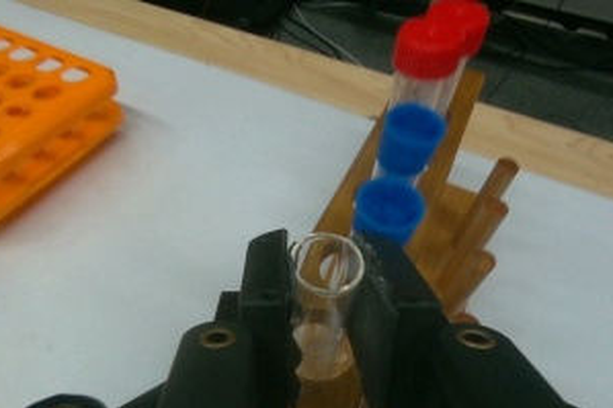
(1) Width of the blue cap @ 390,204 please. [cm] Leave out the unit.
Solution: 1.3
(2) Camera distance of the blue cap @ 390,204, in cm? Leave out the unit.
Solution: 8.8
